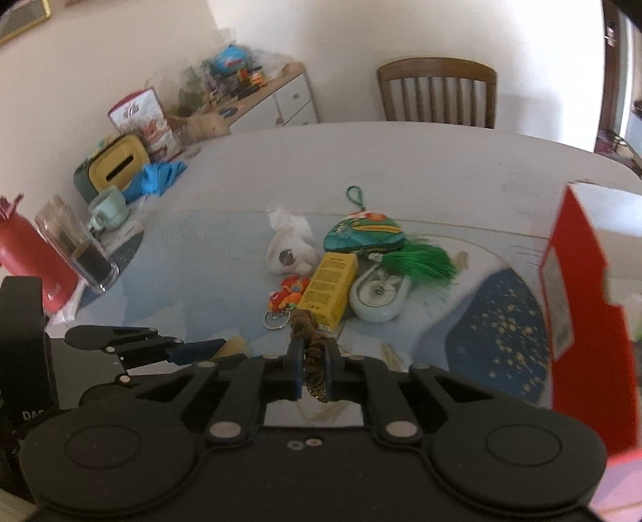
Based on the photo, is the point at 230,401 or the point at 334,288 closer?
the point at 230,401

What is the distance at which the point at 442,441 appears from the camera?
0.164ft

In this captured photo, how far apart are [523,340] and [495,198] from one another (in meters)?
0.204

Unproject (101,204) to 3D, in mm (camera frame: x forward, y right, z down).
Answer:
(498, -445, -147)

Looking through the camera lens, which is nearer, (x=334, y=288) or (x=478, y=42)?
(x=334, y=288)

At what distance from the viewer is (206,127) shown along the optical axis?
2.409 ft

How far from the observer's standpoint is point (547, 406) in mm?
168

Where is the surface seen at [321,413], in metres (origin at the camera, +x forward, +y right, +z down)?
(0.224, 0.006, 0.112)

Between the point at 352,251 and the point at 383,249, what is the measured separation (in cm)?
3.2

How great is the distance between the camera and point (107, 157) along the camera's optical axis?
567 millimetres

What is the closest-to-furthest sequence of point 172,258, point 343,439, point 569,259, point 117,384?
1. point 343,439
2. point 117,384
3. point 569,259
4. point 172,258

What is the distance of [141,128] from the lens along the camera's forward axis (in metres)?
0.639

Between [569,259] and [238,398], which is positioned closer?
[238,398]

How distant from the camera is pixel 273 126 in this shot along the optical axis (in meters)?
0.928

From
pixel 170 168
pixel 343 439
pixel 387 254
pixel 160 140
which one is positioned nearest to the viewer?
pixel 343 439

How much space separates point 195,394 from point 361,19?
1.262 metres

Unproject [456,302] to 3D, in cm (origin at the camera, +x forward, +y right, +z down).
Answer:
(25.7, 13.2, 2.6)

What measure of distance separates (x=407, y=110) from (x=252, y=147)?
0.732 m

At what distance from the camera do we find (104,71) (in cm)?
61.1

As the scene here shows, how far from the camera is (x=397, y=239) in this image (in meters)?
0.286

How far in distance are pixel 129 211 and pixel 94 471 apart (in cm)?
69.1

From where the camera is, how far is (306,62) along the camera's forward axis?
40.71 inches

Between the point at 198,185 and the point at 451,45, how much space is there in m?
1.021
